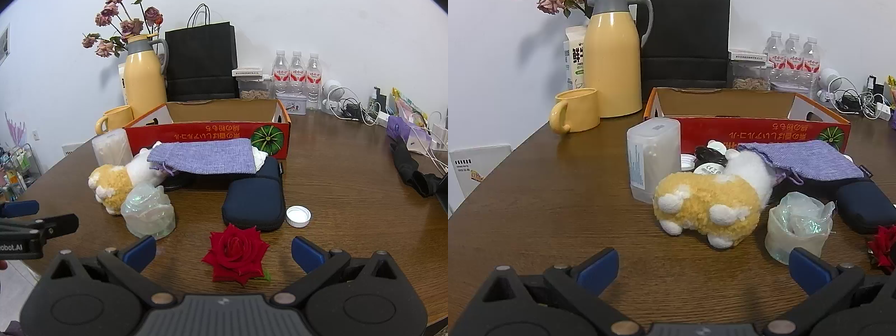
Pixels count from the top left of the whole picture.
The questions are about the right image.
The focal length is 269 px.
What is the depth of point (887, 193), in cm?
34.1
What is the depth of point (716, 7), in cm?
59.7
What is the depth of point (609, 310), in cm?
6.7
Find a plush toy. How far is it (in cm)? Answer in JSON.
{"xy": [709, 207], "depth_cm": 22.2}
